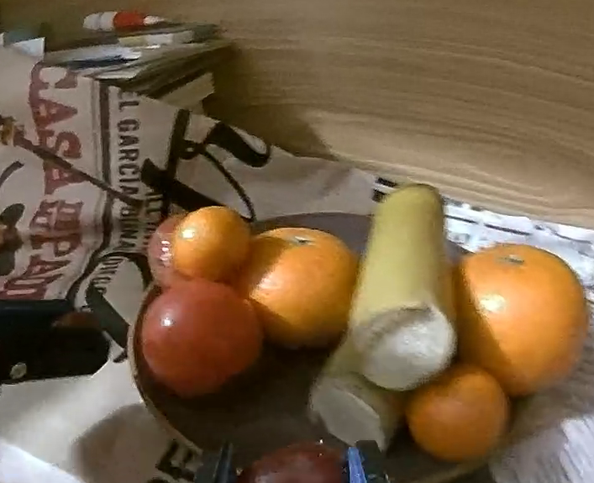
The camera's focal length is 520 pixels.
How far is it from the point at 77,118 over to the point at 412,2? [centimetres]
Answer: approx. 21.5 centimetres
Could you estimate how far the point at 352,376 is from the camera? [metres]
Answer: approx. 0.179 metres
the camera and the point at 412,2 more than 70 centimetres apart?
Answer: no
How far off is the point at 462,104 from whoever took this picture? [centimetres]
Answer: approx. 31.6 centimetres
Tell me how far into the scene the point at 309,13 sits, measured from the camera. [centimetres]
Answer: approx. 33.0 centimetres
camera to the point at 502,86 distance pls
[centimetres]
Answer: approx. 29.9 centimetres
